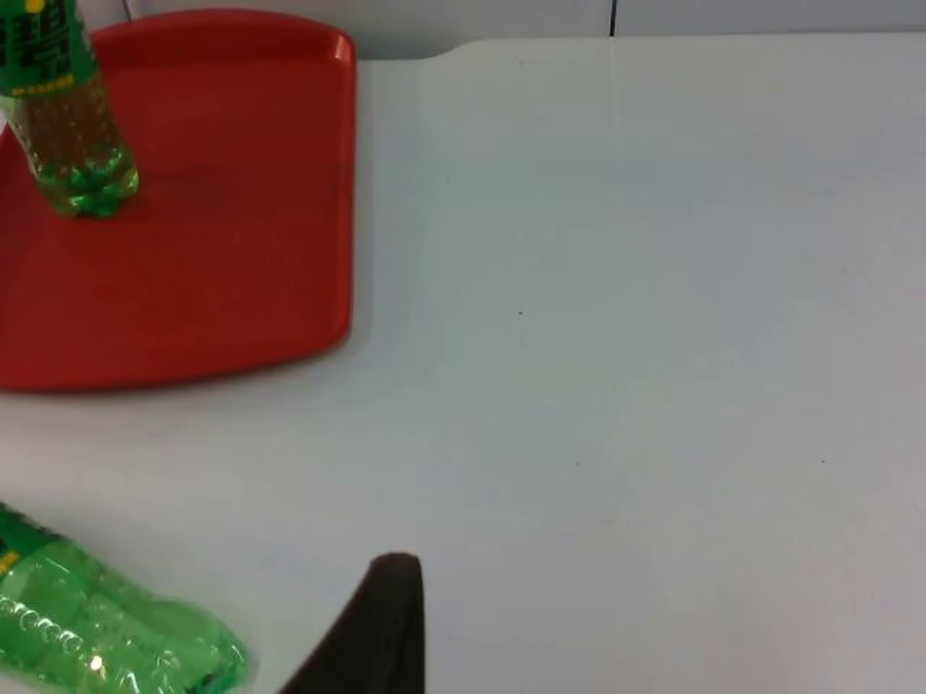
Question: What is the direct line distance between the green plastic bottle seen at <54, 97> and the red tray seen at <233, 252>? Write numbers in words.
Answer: Five inches

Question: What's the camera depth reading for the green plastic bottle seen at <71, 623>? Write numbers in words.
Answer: Fourteen inches

